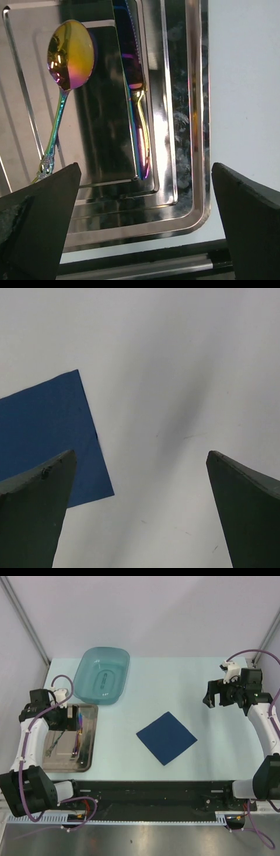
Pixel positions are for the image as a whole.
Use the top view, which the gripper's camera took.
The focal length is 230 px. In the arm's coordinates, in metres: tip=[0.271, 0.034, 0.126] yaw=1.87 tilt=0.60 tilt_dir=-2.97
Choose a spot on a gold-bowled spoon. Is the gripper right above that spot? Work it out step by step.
Gold-bowled spoon: pixel (59, 110)
Where the gripper would land: (137, 128)
Offset right in the image ~ -0.084 m
Offset up in the image ~ 0.023 m
Image right, in the arm's axes = (cos(yaw), sin(yaw)) = (cos(1.87), sin(1.87)) = (-0.295, 0.956)
Image up, in the arm's axes = (-sin(yaw), cos(yaw)) = (-0.956, -0.295)
Move = offset right * image right + offset up * image up = -0.084 * (-0.295, 0.956) + 0.023 * (-0.956, -0.295) = (0.003, -0.087) m
Goal = tip + move = (0.271, 0.034) + (0.003, -0.087) = (0.274, -0.053) m
Distance to move = sqrt(0.003**2 + (-0.087)**2) = 0.087 m
Lined up (within 0.02 m)? 0.087 >= 0.02, so no
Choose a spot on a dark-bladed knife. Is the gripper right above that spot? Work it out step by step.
Dark-bladed knife: pixel (136, 93)
Where the gripper would land: (137, 128)
Offset right in the image ~ -0.002 m
Offset up in the image ~ 0.039 m
Image right, in the arm's axes = (cos(yaw), sin(yaw)) = (cos(1.87), sin(1.87)) = (-0.295, 0.956)
Image up, in the arm's axes = (-sin(yaw), cos(yaw)) = (-0.956, -0.295)
Move = offset right * image right + offset up * image up = -0.002 * (-0.295, 0.956) + 0.039 * (-0.956, -0.295) = (-0.037, -0.013) m
Goal = tip + move = (0.271, 0.034) + (-0.037, -0.013) = (0.234, 0.021) m
Distance to move = sqrt((-0.037)**2 + (-0.013)**2) = 0.039 m
Lined up (within 0.02 m)? 0.039 >= 0.02, so no
